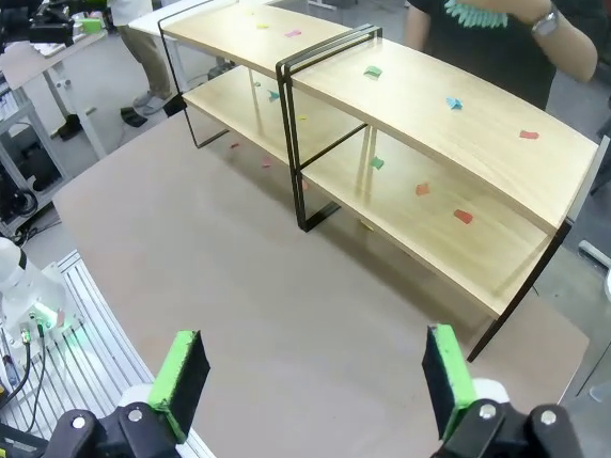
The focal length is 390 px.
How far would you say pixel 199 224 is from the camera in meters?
0.803

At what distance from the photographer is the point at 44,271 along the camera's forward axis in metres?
0.902

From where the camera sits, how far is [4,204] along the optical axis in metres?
1.864

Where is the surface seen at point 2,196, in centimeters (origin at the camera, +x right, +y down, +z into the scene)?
(-186.9, -21.8, 186.2)

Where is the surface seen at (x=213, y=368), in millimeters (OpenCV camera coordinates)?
(-154, 233, 603)

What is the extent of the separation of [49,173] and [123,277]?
189.1 centimetres

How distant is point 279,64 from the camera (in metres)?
0.498

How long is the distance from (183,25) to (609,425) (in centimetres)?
181.3

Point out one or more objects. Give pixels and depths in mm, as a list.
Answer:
- shelves (440,119): 425 mm
- matte beige tabletop (281,300): 675 mm

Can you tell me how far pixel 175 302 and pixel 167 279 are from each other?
6.0 centimetres

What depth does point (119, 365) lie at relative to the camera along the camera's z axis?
0.752m

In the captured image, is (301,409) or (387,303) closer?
(301,409)

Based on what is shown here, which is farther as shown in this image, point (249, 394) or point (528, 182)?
point (249, 394)

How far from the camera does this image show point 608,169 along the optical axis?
1622mm

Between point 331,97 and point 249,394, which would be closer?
point 331,97

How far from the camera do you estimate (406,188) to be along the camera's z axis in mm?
605

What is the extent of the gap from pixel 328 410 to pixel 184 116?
35.61 inches

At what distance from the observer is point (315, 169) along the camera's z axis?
0.647 metres
